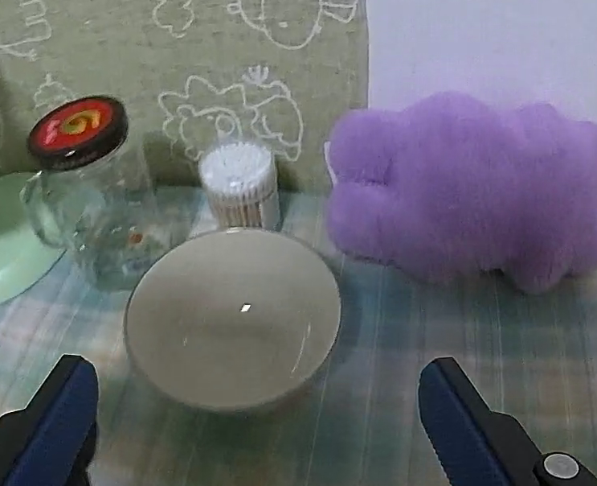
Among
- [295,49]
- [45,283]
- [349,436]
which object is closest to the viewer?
[349,436]

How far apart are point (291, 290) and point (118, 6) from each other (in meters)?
0.26

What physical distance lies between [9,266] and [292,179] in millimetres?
267

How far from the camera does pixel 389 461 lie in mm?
278

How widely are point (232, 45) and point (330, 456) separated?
299 mm

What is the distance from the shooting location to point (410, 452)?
281mm

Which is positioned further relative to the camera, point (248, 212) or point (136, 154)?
point (248, 212)

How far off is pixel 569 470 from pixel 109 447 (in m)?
0.29

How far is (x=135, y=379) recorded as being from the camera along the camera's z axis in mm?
325

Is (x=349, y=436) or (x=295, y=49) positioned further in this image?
(x=295, y=49)

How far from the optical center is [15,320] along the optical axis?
0.36m

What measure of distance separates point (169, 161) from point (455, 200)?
26.5 centimetres

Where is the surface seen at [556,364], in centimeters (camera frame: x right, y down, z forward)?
(18.3, 8.6, 30.9)

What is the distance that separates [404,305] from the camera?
0.35 meters

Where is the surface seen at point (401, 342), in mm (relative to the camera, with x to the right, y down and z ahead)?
(72, 69, 334)

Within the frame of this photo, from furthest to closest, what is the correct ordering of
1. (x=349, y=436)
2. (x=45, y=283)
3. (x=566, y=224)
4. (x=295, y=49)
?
(x=45, y=283) → (x=295, y=49) → (x=566, y=224) → (x=349, y=436)

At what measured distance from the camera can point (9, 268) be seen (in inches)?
14.94

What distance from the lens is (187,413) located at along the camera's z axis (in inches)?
12.09

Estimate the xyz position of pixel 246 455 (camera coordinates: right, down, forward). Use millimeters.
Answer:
(-31, 132, 286)

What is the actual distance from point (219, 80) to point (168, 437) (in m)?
0.27

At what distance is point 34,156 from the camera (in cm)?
28.3

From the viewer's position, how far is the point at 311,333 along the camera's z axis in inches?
11.09

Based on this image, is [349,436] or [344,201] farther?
[344,201]
